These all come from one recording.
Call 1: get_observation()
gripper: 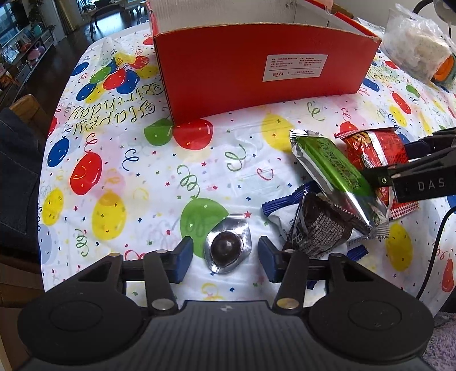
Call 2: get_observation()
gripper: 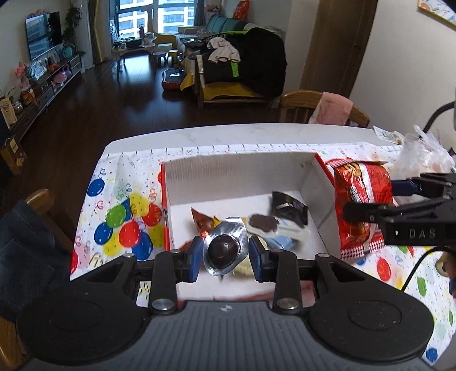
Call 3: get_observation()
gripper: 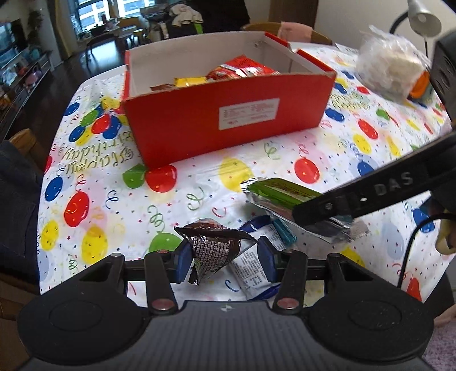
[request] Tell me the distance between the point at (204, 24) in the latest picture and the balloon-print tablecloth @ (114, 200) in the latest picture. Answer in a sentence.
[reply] That's roughly 1.936 m.
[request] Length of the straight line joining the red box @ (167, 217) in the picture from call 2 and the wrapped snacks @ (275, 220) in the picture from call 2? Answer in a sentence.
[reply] My estimate is 0.195 m.
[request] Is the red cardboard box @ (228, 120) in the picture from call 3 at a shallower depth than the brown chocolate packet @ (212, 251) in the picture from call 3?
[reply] no
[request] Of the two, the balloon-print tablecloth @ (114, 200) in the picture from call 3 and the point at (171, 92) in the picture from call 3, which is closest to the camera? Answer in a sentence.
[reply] It looks like the point at (171, 92) in the picture from call 3 is nearer.
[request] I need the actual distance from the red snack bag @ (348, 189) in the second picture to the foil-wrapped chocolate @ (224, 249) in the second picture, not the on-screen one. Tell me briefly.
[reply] Just about 0.133 m.
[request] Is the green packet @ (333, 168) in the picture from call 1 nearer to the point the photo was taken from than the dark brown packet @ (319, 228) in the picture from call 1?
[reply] no
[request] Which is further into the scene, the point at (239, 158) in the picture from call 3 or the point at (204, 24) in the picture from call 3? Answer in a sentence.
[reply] The point at (204, 24) in the picture from call 3 is the more distant one.
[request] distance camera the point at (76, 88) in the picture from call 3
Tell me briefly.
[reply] 1.975 m, roughly.
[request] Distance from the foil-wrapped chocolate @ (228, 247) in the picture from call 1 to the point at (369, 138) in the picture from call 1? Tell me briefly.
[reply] Best guess: 0.179 m.
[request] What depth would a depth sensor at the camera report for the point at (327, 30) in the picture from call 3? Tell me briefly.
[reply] Roughly 0.950 m from the viewpoint.
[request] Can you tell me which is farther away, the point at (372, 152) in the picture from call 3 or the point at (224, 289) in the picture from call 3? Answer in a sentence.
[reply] The farther one is the point at (372, 152) in the picture from call 3.
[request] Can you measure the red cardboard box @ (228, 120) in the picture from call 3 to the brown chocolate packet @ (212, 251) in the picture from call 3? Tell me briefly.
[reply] 0.165 m
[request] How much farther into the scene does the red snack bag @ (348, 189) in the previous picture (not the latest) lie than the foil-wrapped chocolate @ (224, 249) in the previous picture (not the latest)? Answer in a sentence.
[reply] The red snack bag @ (348, 189) in the previous picture (not the latest) is 0.037 m farther back.
